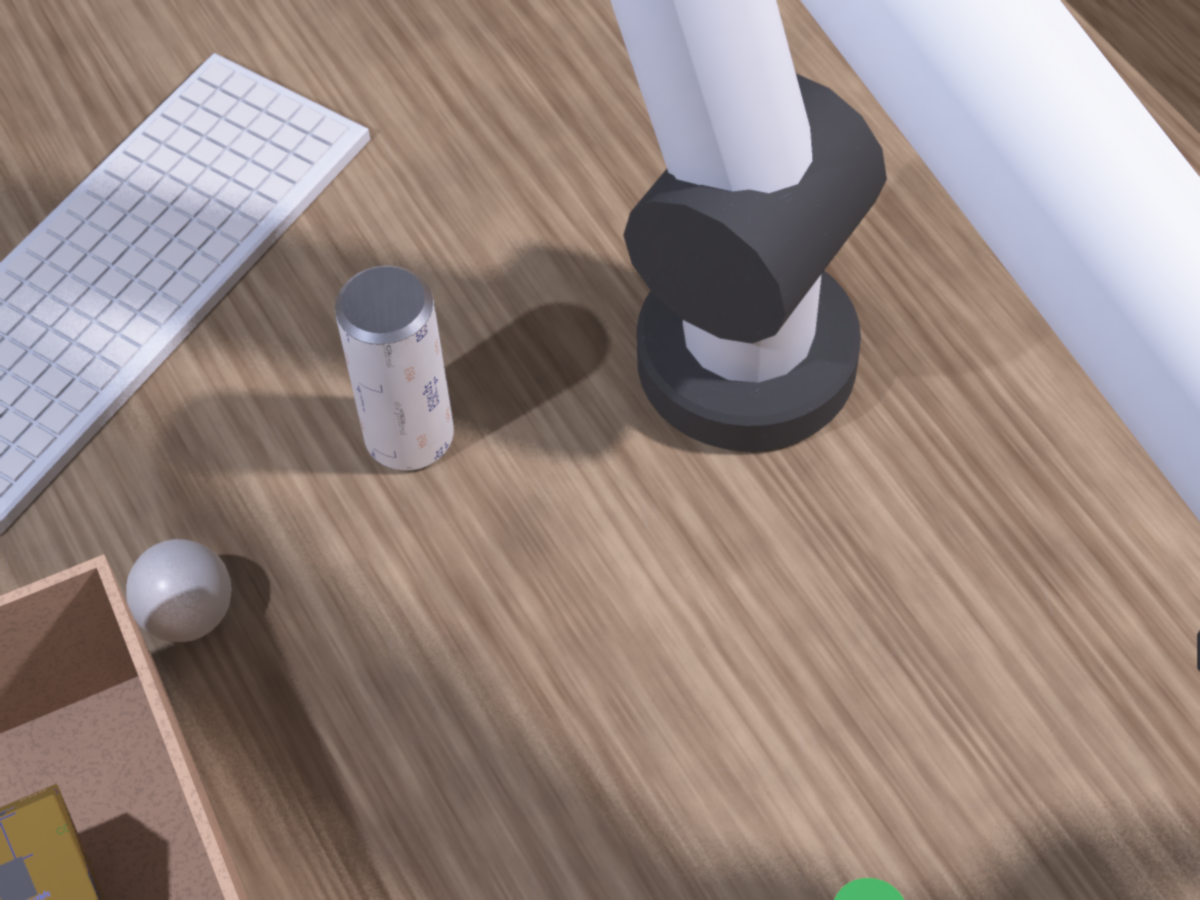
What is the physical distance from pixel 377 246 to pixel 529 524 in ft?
0.755

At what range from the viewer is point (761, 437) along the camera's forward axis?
1158 mm

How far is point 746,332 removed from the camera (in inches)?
42.54

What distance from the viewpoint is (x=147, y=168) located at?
4.216 ft

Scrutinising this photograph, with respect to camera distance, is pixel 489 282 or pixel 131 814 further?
pixel 489 282

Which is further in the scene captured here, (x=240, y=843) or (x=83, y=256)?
(x=83, y=256)

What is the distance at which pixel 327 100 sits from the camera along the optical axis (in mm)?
1336

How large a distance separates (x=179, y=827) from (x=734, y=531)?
1.141 feet

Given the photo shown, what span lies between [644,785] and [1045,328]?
0.387m

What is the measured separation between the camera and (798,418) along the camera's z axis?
1.151 meters

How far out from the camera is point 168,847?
104.6 cm

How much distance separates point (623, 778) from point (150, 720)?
0.851ft

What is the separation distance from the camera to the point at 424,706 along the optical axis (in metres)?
1.090

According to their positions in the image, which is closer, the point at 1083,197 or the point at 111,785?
the point at 1083,197

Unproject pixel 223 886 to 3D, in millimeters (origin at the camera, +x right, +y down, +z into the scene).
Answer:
(-172, 199, 910)

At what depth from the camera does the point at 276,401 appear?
1203 mm

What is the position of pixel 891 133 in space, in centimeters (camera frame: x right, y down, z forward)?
(19.1, -20.7, 130.7)
